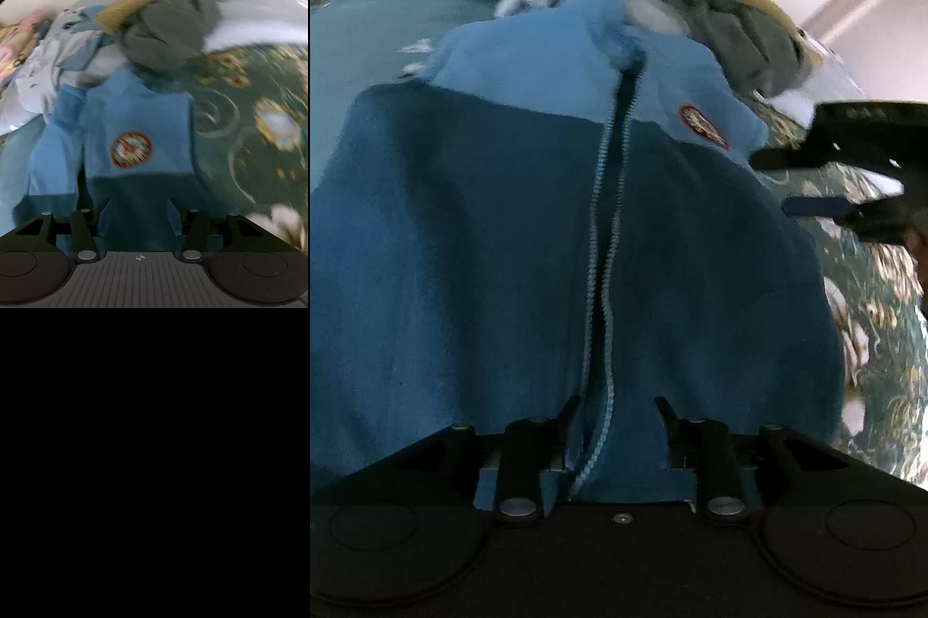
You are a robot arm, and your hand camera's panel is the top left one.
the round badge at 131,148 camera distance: 0.238 metres.
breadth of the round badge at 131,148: 0.058 metres.
